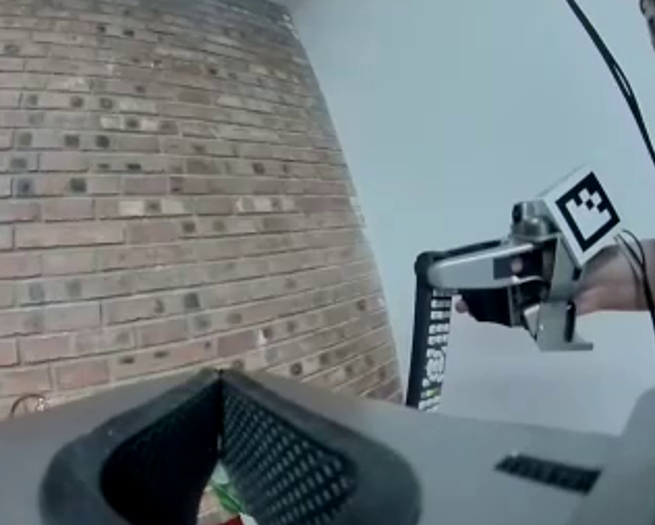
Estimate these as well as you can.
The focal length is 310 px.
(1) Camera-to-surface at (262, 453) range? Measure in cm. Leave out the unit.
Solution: 8.8
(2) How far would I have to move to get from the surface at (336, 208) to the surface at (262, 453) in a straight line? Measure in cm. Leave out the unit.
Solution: 104.7
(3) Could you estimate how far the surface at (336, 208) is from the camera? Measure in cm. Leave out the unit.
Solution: 110.5
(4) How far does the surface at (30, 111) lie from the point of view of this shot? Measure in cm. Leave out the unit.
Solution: 44.9
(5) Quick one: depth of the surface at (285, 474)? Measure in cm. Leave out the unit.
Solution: 8.0
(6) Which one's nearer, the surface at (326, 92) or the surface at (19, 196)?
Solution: surface at (19, 196)
